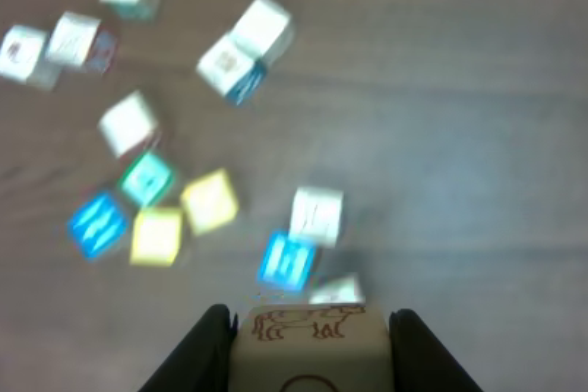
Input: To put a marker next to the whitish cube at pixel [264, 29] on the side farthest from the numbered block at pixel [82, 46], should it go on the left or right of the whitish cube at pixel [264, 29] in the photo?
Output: right
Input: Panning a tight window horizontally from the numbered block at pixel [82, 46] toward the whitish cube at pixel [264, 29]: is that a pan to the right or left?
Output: right
